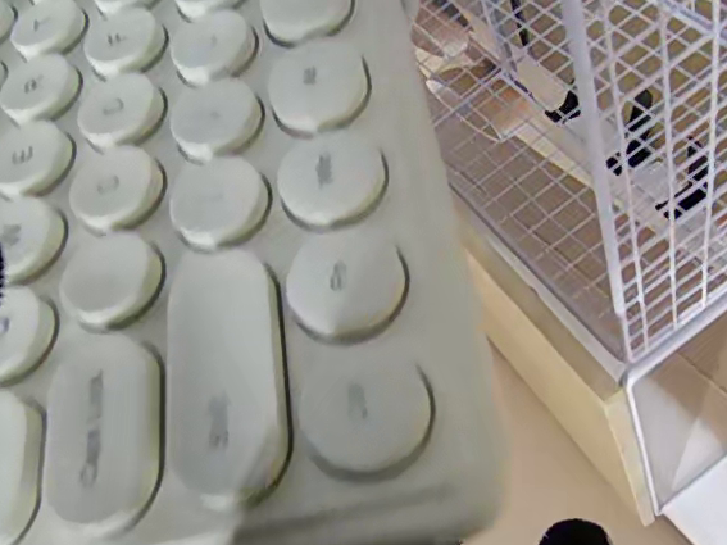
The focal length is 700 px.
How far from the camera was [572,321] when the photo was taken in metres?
0.256

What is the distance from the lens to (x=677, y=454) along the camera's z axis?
1.326ft

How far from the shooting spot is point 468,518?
0.082 m

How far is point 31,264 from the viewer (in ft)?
0.360

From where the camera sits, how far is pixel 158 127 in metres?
0.123

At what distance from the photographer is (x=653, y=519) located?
417 mm

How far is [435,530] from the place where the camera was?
0.082 metres

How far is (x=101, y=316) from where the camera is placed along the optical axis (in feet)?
0.337

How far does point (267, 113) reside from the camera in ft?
0.394
